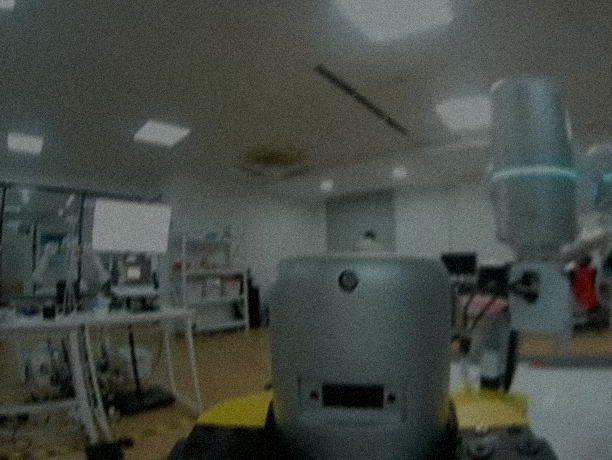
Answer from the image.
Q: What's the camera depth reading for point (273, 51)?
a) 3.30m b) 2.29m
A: b
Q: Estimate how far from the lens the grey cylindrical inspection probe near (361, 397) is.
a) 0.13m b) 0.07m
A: b
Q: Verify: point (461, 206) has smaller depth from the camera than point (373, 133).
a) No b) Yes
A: a
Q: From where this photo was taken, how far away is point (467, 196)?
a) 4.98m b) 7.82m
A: a
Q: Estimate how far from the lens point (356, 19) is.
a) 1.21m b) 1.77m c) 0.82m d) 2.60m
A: b
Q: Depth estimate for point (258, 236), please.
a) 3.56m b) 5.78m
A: b
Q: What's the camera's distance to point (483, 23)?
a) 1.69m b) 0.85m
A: a
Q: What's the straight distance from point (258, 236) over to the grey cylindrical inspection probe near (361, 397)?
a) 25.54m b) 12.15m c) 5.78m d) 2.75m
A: c
